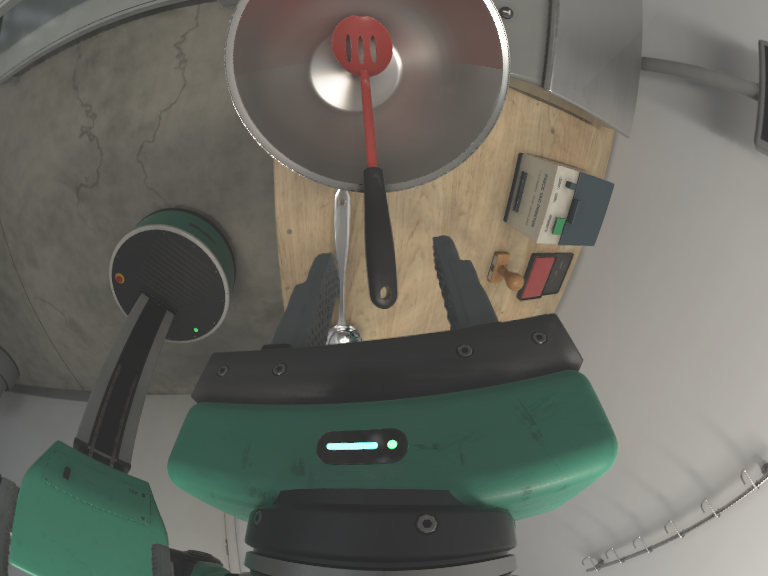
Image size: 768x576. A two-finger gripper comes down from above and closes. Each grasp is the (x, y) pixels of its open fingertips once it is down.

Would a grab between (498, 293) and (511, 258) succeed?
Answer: Yes

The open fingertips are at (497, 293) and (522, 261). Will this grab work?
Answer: Yes

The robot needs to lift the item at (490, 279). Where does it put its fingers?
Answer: [[492, 288], [524, 264]]

